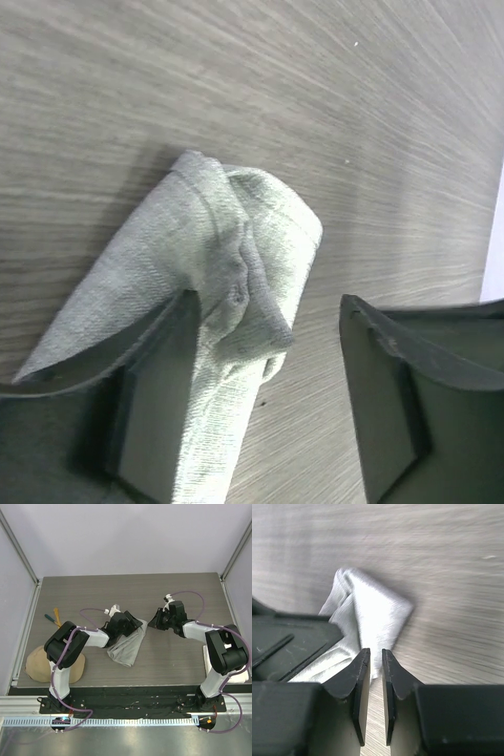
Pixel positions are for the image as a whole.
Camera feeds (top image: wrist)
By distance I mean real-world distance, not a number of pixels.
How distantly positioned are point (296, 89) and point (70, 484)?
17.8 centimetres

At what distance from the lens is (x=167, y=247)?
13.7 cm

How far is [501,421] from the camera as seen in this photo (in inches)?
1.81

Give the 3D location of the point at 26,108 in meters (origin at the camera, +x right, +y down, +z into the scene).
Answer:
(-0.060, -0.038, 0.112)

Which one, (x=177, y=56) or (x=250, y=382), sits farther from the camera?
(x=250, y=382)

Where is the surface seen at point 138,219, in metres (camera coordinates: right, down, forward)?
(-0.036, -0.010, 0.135)

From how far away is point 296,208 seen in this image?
0.166m

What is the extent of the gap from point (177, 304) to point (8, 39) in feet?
0.276

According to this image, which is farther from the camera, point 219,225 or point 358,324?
point 219,225

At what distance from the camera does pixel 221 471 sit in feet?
0.537

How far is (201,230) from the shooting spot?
0.143m

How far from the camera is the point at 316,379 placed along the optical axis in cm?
24.7

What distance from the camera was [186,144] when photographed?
0.152 m

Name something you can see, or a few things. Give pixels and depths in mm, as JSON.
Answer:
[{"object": "napkin", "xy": [221, 245], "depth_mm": 147}]

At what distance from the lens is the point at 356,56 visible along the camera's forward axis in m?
0.228

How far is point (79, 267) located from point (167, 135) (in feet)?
0.177

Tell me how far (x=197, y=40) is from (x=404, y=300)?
0.866 ft

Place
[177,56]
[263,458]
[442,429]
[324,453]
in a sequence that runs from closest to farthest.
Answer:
[442,429] → [177,56] → [263,458] → [324,453]
